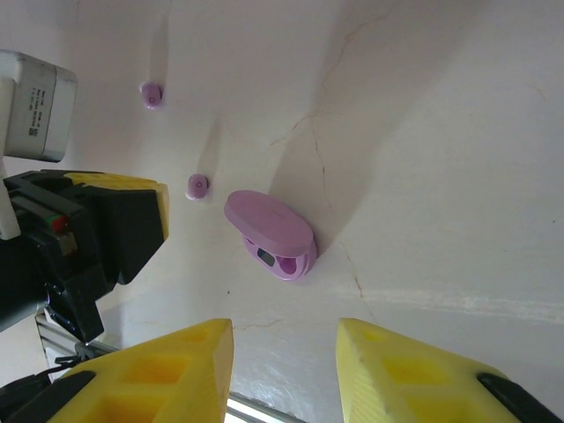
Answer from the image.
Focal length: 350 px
Would the purple earbud near (152, 92) appear on the right or left if this photo were shown unmirrored?
A) right
B) left
Answer: B
Which way should the purple earbud near (152, 92) slide to get closer to the centre of the photo, left or right?
A) left
B) right
Answer: B
